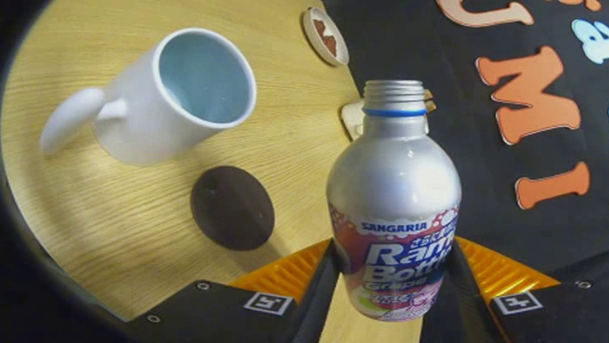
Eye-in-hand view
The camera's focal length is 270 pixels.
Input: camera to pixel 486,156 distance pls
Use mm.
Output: 728
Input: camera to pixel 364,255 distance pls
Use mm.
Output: 122
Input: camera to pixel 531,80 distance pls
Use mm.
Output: 608
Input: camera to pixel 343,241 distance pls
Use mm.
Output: 129
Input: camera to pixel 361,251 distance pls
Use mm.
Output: 121
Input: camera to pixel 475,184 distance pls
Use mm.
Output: 757
